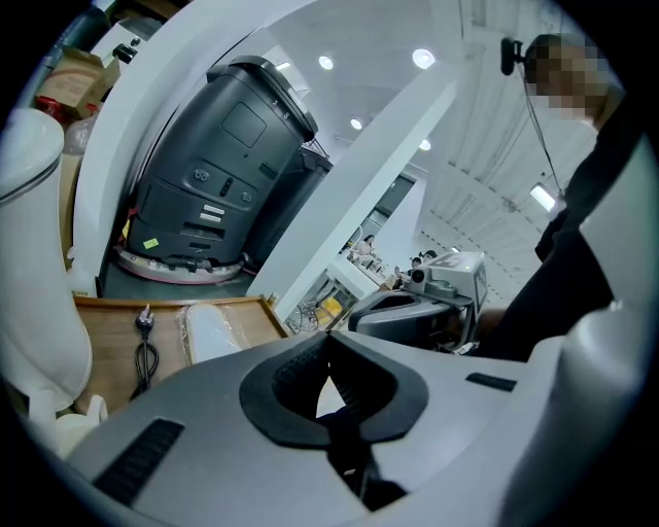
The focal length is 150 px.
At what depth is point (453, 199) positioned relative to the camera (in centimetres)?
242.3

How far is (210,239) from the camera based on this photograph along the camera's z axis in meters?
0.634

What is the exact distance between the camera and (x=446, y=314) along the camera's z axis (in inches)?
5.00

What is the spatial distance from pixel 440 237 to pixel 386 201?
8.204 feet

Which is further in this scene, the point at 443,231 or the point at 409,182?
the point at 409,182

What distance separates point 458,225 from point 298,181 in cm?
391.5

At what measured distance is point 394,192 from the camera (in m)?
5.598

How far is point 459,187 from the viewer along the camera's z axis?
6.699 ft

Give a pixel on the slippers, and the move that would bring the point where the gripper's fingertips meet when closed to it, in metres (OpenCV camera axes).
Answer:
(212, 329), offset (-0.224, 0.080, 0.128)

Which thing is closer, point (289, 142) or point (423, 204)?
point (289, 142)

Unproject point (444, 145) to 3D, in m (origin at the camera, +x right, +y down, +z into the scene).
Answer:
(1.564, -1.527, 1.502)

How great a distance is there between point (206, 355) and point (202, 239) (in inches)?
24.00

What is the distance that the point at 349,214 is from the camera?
0.711m

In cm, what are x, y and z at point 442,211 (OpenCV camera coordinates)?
(270.7, -113.0, 309.2)

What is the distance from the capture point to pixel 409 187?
5.344 meters

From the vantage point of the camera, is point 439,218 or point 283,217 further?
point 439,218

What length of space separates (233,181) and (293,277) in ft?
1.716

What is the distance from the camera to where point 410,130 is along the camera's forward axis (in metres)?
0.589
